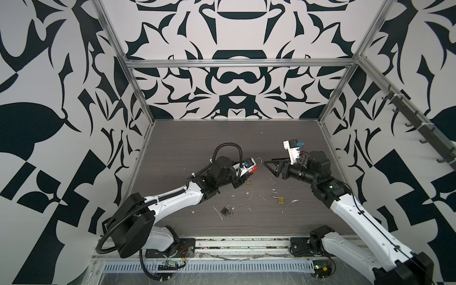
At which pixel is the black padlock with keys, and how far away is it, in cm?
(227, 211), 85.0 cm
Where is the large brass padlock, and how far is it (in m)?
(281, 199), 0.882 m
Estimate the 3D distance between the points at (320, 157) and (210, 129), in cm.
80.9
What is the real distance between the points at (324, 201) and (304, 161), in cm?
14.2
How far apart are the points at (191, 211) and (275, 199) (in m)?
0.41
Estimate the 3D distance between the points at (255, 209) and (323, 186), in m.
0.39
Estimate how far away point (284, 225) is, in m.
0.82
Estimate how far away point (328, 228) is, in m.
0.68
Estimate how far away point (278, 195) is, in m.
0.91
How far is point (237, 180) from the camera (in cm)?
66.6
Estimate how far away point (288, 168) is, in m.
0.65
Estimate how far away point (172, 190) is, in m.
0.53
